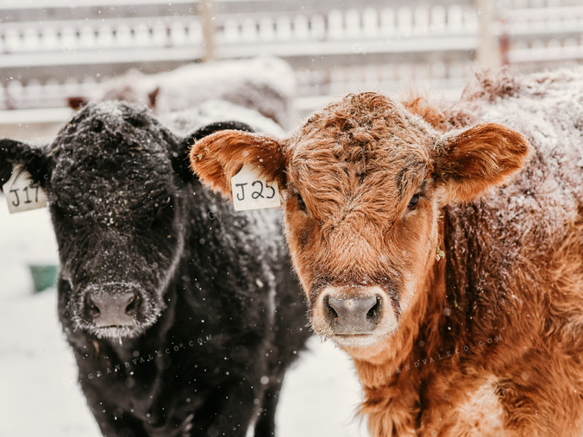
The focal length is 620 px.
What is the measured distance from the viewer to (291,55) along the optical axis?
9.92 metres

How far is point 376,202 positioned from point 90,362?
1.80 metres

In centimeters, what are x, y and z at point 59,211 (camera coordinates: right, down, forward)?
(-114, -3, 304)

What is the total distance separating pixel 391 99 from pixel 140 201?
1.26 metres

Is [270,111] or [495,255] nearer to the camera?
[495,255]

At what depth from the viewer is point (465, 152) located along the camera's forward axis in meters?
2.37

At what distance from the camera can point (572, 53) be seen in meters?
10.8

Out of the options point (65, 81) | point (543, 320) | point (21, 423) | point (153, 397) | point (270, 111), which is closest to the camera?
point (543, 320)

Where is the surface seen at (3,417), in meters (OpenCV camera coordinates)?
(-2.08, 1.44, 4.46)

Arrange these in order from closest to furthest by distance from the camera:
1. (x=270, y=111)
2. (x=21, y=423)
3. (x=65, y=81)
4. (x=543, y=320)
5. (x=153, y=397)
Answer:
(x=543, y=320), (x=153, y=397), (x=21, y=423), (x=270, y=111), (x=65, y=81)

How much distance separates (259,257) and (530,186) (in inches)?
61.3

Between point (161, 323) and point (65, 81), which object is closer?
point (161, 323)

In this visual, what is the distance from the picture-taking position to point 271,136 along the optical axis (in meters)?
2.61

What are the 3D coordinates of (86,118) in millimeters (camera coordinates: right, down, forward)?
(-1028, -502, 3107)

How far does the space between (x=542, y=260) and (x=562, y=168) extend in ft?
1.44

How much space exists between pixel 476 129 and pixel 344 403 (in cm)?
300

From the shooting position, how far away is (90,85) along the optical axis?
10.3 m

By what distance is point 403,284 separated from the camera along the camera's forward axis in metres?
2.31

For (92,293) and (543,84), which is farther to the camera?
(543,84)

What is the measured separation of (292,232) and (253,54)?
322 inches

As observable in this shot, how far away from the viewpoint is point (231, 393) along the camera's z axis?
318 cm

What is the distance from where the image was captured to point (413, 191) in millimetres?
2352

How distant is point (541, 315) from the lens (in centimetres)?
245
